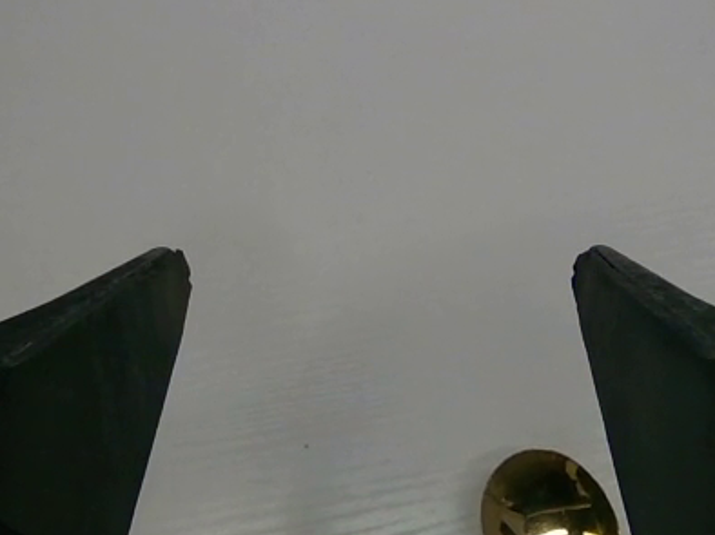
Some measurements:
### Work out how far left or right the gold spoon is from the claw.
Right: 45 mm

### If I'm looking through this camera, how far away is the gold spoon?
200 mm

